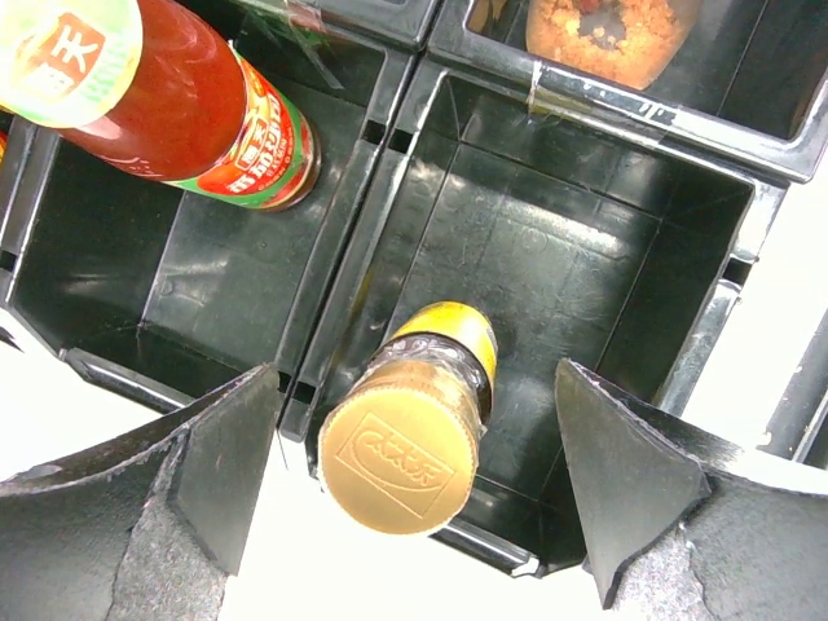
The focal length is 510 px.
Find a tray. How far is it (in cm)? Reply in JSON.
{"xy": [604, 251], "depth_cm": 23.1}
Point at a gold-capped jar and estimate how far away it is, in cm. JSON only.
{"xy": [401, 440], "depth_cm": 9.0}
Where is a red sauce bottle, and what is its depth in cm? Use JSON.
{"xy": [133, 78], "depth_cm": 12.2}
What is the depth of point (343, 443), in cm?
9.2
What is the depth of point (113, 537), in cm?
6.9
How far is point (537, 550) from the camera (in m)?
0.20
